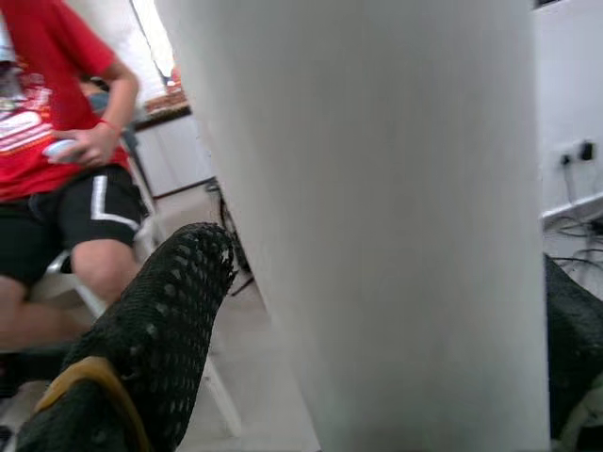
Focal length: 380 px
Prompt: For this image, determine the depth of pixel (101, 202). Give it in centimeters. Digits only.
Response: 84

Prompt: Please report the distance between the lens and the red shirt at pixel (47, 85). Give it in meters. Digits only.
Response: 0.87

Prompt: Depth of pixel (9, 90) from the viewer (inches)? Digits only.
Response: 33

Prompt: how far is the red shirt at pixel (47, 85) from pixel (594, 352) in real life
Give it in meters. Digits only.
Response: 1.08

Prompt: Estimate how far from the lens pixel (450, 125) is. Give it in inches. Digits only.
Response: 2

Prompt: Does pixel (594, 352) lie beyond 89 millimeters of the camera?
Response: No

